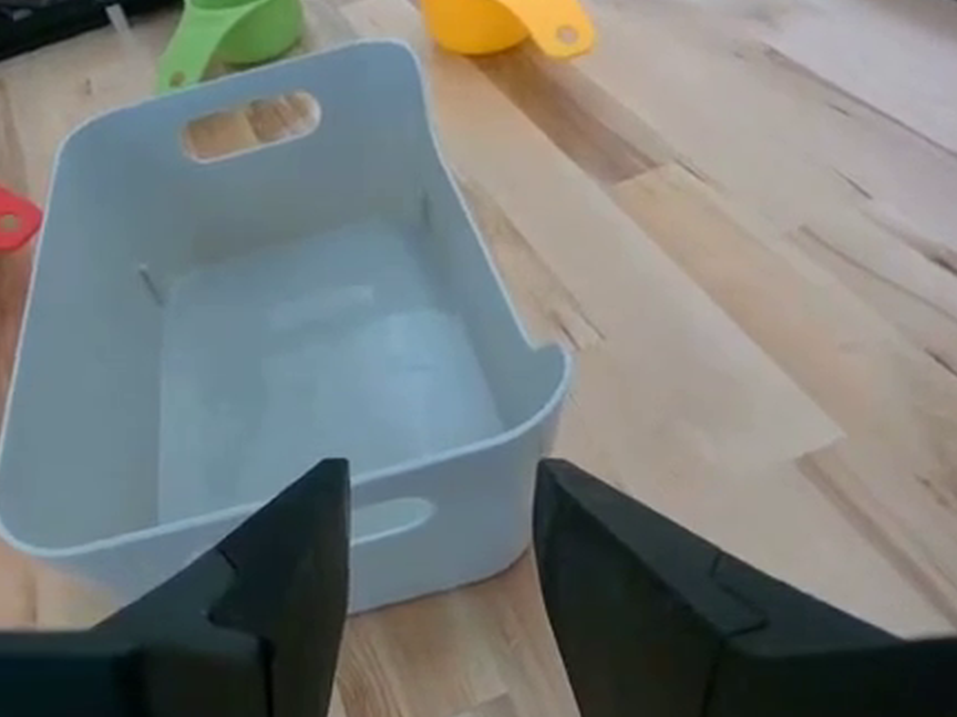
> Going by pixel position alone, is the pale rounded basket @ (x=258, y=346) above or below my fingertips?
Above.
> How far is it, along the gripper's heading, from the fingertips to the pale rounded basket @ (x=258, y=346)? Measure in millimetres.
185 millimetres.
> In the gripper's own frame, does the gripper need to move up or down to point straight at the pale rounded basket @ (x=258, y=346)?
Down.
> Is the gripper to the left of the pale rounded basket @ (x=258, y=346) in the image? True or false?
False.
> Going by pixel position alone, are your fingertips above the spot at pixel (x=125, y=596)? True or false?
True.
